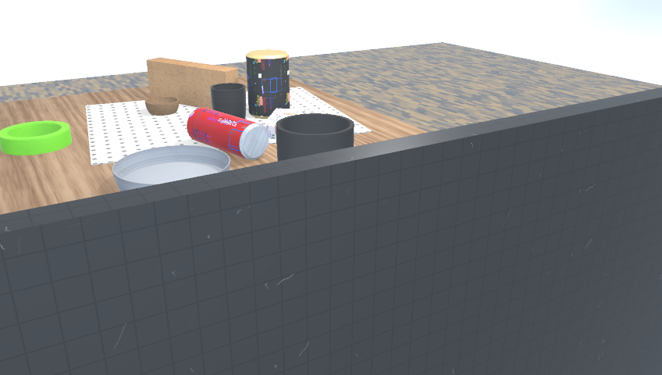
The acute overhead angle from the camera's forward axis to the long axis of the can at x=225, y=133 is 47 degrees.
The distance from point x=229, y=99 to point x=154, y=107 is 15 centimeters.
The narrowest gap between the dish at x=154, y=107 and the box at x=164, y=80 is 3 centimeters.
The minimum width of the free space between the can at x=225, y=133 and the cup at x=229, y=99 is 8 centimeters.
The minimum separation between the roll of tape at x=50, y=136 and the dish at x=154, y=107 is 16 centimeters.
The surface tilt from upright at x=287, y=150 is 1 degree.
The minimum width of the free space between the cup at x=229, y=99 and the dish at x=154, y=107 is 8 centimeters.
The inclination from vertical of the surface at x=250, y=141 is 0 degrees.
